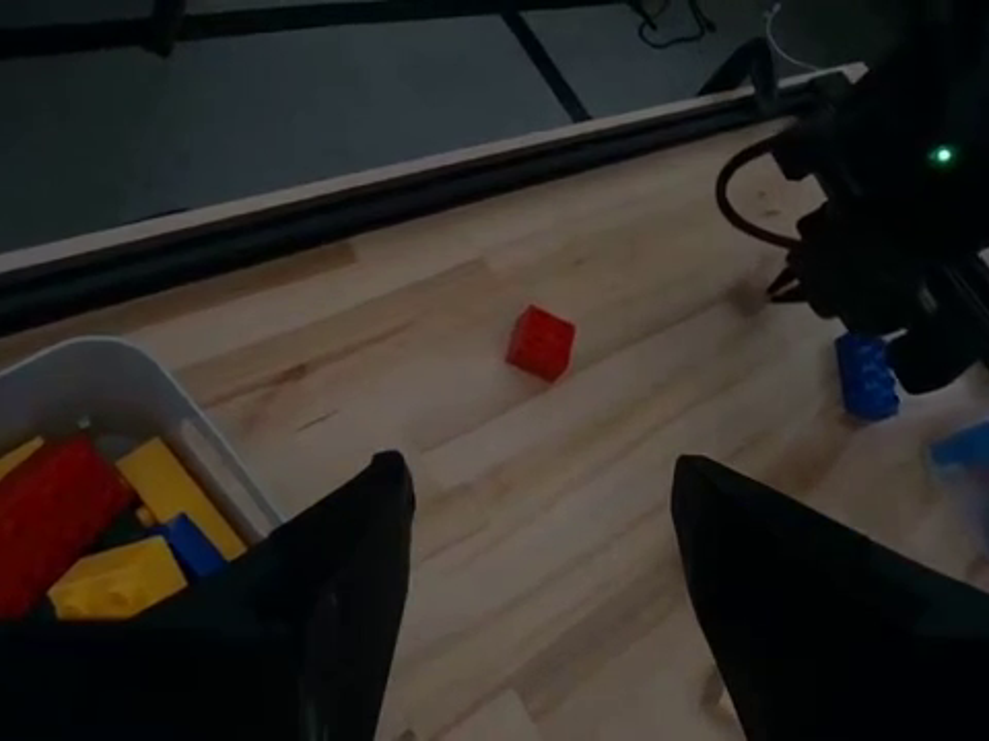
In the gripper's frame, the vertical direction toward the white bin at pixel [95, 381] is down.
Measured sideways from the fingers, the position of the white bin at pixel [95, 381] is 15.9 cm to the left.
